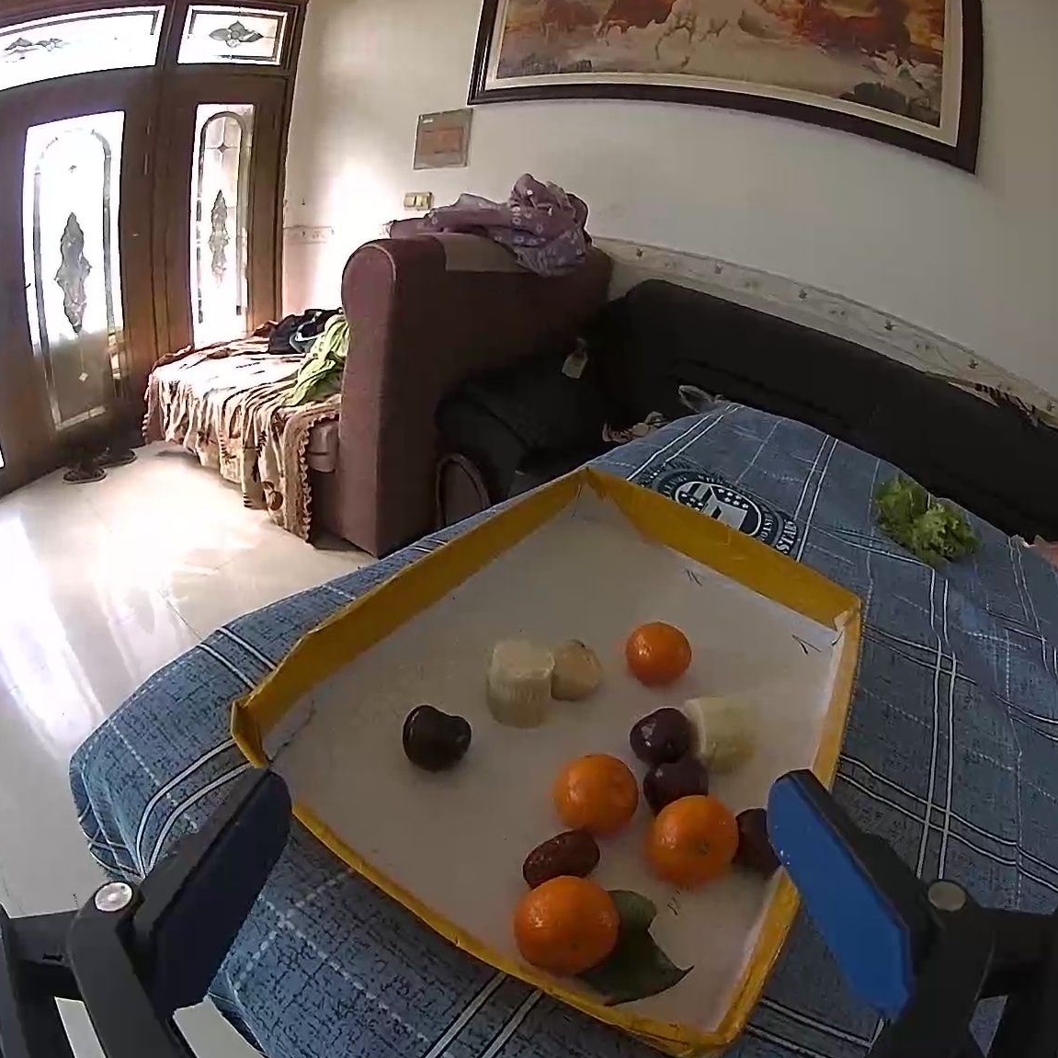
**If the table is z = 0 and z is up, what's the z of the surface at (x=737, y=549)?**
2.5 centimeters

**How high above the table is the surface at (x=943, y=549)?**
1.7 centimeters

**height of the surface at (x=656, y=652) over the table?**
1.5 centimeters

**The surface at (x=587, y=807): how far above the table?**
1.6 centimeters

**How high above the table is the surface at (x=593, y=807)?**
1.7 centimeters

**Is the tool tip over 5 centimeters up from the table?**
Yep

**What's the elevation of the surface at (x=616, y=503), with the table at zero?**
1.8 centimeters

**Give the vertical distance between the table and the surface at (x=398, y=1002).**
0.0 centimeters

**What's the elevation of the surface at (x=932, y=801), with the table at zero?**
0.0 centimeters

